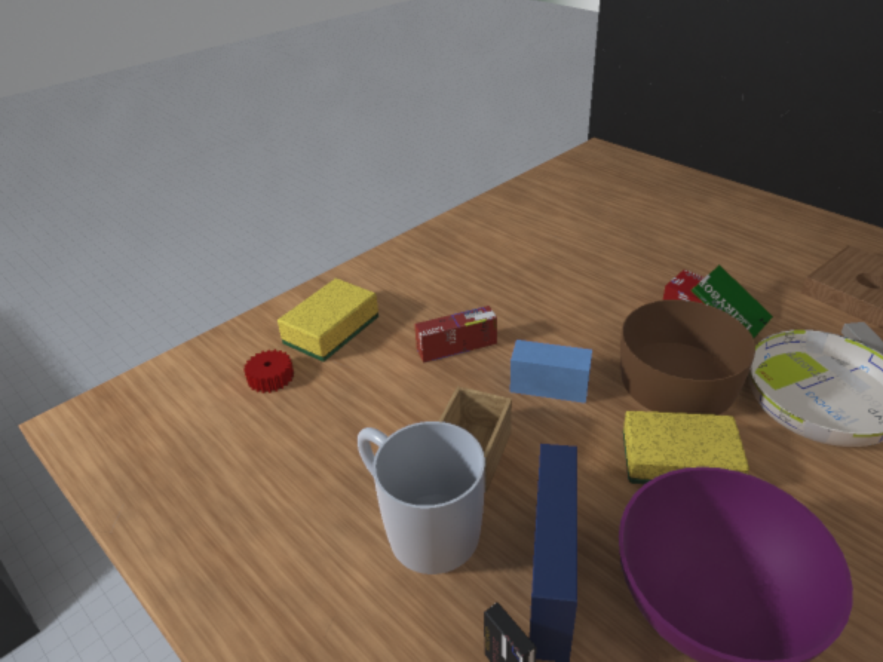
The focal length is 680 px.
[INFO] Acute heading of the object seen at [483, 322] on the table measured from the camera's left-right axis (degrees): 19
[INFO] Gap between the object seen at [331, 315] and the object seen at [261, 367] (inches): 0.8
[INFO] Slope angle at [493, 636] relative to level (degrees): 89
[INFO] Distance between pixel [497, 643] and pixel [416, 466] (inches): 5.9
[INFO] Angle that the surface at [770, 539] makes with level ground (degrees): 56
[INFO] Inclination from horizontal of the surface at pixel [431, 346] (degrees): 90
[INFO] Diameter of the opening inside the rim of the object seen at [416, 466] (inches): 2.9
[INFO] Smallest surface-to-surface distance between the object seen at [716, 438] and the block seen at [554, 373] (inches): 1.8
